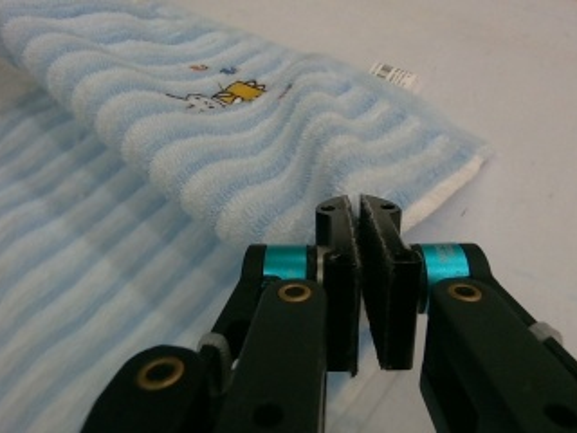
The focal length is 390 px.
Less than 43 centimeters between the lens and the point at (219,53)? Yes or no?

Yes.

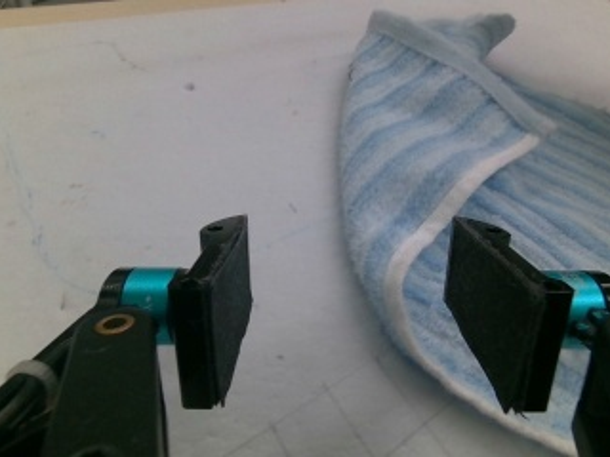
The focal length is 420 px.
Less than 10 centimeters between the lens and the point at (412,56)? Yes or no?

No.

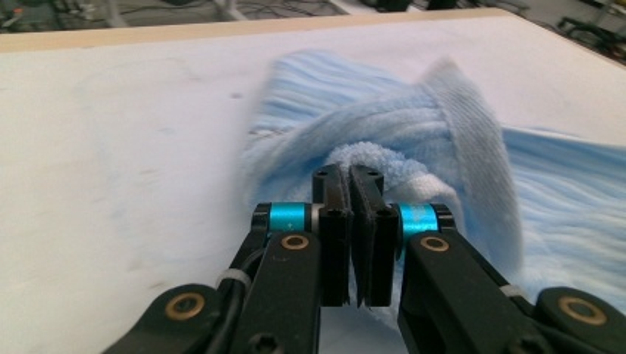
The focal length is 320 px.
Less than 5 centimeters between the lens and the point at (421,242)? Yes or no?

No.

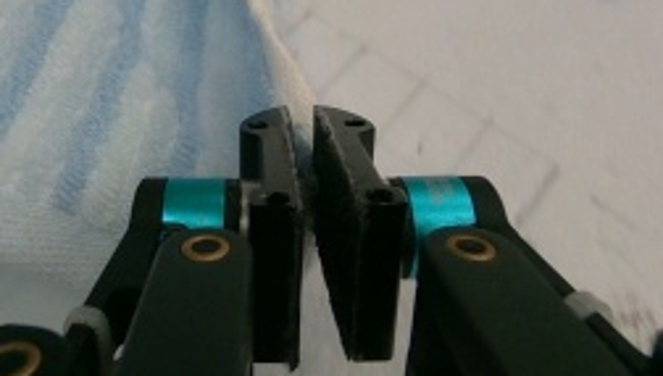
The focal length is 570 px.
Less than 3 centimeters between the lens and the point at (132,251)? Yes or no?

No.

